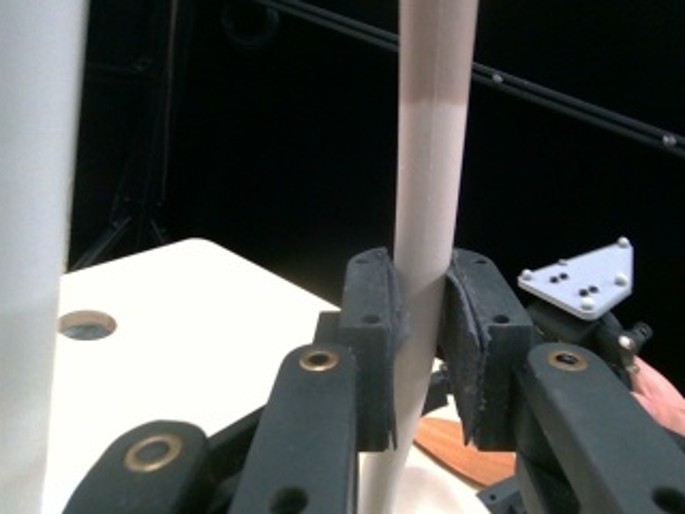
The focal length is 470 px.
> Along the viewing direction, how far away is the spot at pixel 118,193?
Approximately 55.3 in.
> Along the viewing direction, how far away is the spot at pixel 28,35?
Approximately 4.1 in.
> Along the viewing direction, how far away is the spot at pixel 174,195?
Approximately 58.3 in.
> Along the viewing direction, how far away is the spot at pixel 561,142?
Approximately 41.5 in.
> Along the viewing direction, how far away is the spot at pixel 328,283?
Approximately 55.3 in.
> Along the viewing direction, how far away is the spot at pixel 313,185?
Approximately 52.6 in.
